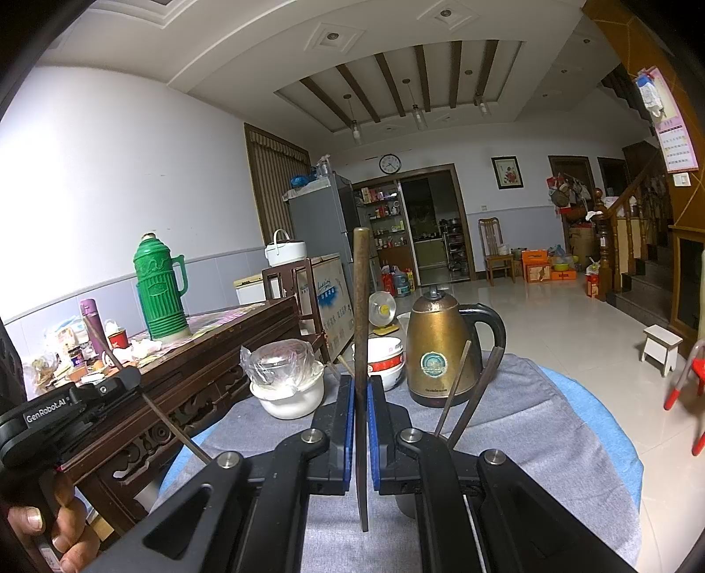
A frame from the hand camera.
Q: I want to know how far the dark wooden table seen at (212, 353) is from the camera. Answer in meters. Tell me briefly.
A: I'd say 0.65 m.
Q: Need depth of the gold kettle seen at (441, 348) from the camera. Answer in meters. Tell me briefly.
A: Roughly 0.48 m from the viewpoint.
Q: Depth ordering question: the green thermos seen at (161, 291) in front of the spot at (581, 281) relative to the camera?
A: Yes.
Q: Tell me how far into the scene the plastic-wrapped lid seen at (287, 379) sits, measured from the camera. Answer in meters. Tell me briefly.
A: The camera is 0.54 m from the plastic-wrapped lid seen at (287, 379).
